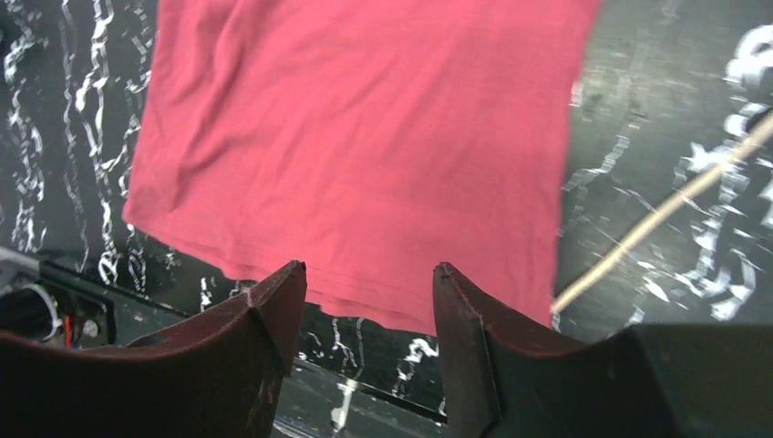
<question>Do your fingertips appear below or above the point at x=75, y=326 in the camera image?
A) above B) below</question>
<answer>A</answer>
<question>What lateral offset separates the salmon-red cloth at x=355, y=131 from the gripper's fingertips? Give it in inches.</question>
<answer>left 0.5 inches</answer>
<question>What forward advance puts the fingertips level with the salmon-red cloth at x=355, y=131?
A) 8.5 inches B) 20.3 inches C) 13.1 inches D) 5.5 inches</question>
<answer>D</answer>
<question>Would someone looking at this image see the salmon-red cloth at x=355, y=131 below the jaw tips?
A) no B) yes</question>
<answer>A</answer>
